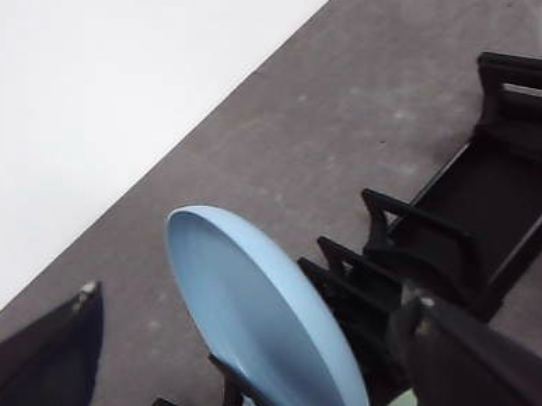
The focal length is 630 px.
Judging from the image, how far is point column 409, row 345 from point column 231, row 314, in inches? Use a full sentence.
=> The real-world distance between point column 409, row 345 and point column 231, row 314 is approximately 14.6 in.
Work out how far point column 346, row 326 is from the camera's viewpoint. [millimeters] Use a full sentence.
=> The estimated depth of point column 346, row 326 from the camera is 483 mm.
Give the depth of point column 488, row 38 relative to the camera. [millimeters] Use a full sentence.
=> Relative to the camera, point column 488, row 38 sits at a depth of 694 mm.
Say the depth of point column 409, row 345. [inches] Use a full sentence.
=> The distance between the lens and point column 409, row 345 is 4.9 in.
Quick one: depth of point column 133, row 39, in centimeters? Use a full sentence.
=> Point column 133, row 39 has a depth from the camera of 76.9 cm.
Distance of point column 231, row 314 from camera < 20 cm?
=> no
